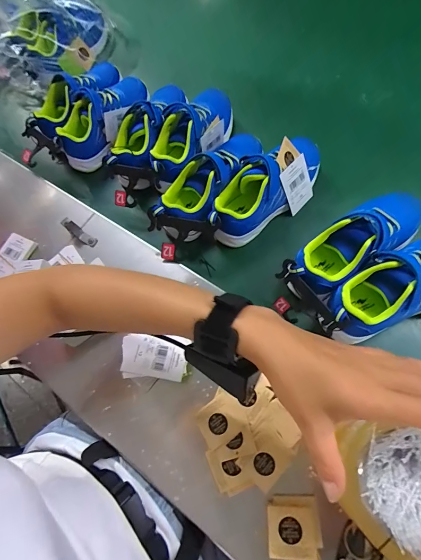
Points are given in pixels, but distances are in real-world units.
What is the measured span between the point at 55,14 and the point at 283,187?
57.8cm

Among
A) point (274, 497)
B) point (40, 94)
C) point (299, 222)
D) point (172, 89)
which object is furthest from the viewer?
point (40, 94)

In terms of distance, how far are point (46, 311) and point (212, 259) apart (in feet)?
0.843

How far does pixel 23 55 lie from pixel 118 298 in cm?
57.9

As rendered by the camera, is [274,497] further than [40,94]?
No

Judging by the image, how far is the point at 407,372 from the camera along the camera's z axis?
0.738ft

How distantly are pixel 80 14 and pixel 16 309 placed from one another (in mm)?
664

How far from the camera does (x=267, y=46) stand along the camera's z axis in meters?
1.376

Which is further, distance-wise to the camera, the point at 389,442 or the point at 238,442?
the point at 238,442

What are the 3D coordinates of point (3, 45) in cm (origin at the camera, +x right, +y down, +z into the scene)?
(-37.2, -42.1, 55.3)

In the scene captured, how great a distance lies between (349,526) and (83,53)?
2.950 ft

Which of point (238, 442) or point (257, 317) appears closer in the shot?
point (257, 317)

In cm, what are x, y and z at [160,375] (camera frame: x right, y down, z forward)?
(-6.1, 11.6, 36.5)

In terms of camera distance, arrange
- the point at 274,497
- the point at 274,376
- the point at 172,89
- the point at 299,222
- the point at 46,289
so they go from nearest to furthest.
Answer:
the point at 274,376 < the point at 46,289 < the point at 274,497 < the point at 299,222 < the point at 172,89

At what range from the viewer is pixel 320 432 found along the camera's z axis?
0.217m

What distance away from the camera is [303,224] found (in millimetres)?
490

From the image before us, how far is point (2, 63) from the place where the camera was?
1.963ft

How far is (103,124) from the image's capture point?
0.514 m

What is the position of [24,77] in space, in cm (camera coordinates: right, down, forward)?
(-38.2, -41.4, 63.0)

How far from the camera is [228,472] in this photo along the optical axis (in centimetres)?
33.8

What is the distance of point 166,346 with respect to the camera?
14.85 inches

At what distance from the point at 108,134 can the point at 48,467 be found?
1.647ft

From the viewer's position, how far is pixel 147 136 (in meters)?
0.492
